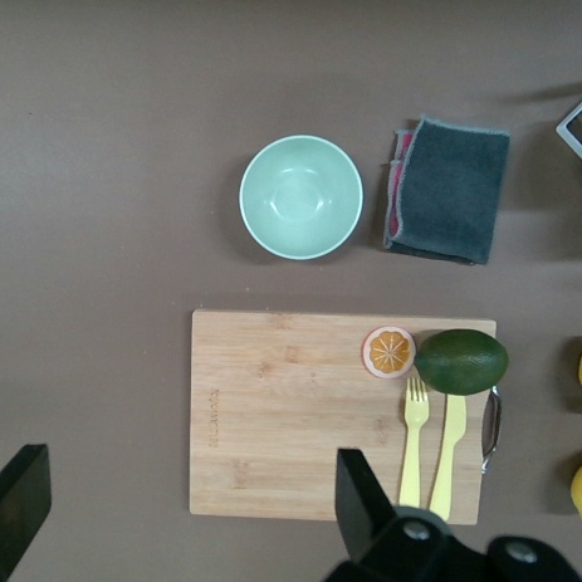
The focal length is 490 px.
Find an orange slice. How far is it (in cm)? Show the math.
Position in the image: (390, 348)
Edges: (389, 326), (389, 377)
Size in the image = 377 - 326 = 51 px
Physical size: about 5.6 cm
Depth = focal length * physical size / size in the image = 490 * 5.6 / 51 = 53.8 cm
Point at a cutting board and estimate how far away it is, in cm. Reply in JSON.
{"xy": [285, 394], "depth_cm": 53.7}
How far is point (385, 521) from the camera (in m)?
0.11
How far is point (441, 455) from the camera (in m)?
0.54
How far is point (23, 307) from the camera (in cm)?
55.3
